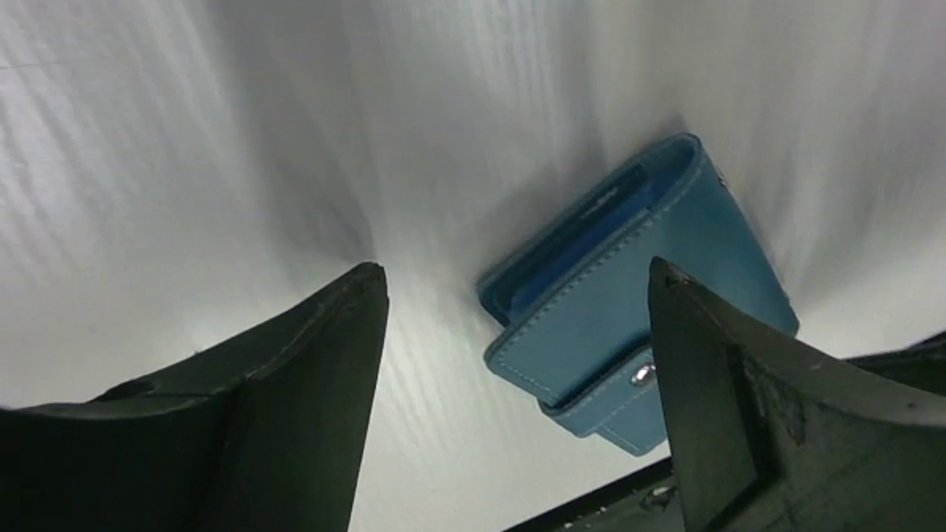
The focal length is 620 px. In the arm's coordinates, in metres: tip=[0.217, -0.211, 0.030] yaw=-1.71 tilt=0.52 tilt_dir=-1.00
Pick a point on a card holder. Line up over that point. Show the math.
Card holder: pixel (569, 299)
Where the gripper would land: (489, 239)
Gap right in the picture ≈ 0.016 m
Gap up in the picture ≈ -0.014 m
Picture right, in the arm's axes = (cos(yaw), sin(yaw)) = (cos(-1.71), sin(-1.71)) = (-0.139, -0.990)
Picture up, in the arm's axes = (-sin(yaw), cos(yaw)) = (0.990, -0.139)
Move = gap right × picture right + gap up × picture up = 0.016 × (-0.139, -0.990) + (-0.014) × (0.990, -0.139) = (-0.016, -0.014) m
New position = tip + move = (0.217, -0.211) + (-0.016, -0.014) = (0.201, -0.225) m
Distance to move = √((-0.016)² + (-0.014)²) = 0.021 m
Lined up to begin with (within 0.02 m)? 0.021 ≥ 0.02, so no
